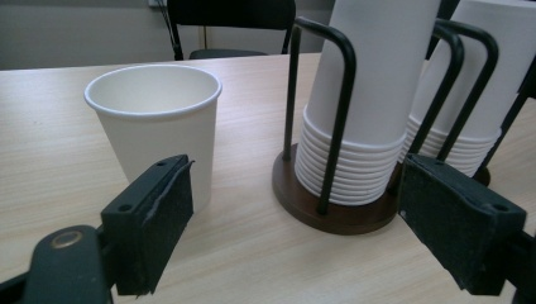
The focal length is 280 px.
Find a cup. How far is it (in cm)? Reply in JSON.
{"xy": [153, 100], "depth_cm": 19.8}
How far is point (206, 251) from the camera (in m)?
0.18
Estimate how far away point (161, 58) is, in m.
1.44
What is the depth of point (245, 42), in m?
1.57
